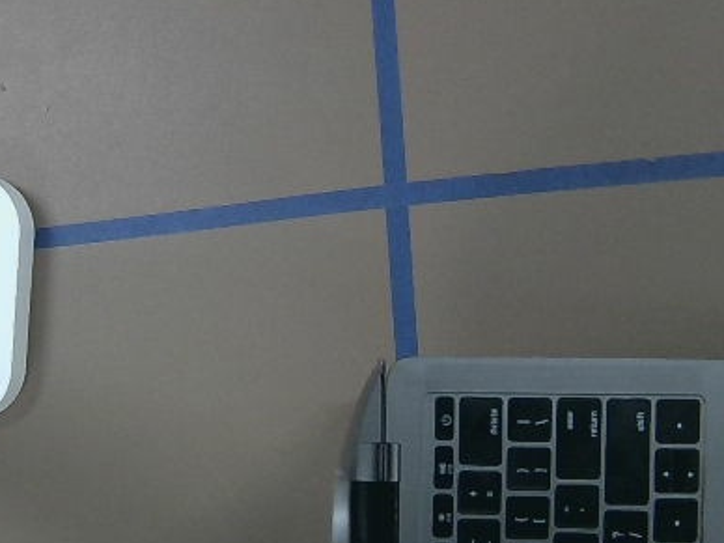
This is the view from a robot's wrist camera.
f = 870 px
(1) What's the depth to point column 545, row 84?
Solution: Roughly 0.370m.
(2) Find out if point column 495, row 41 is farther than 0.6m from the camera
Solution: No.
(3) How far into the scene is point column 400, row 191, counting from the camera?
Solution: Roughly 0.376m.
(4) What's the depth of point column 308, row 34 in this frame?
Solution: Roughly 0.384m.
(5) At what distance from the camera does point column 601, row 280 appear?
Solution: Roughly 0.366m.
(6) At what distance from the camera does point column 389, row 355 appear?
Solution: Roughly 0.376m.
(7) From the camera, how far is point column 450, row 232?
Solution: Roughly 0.373m.
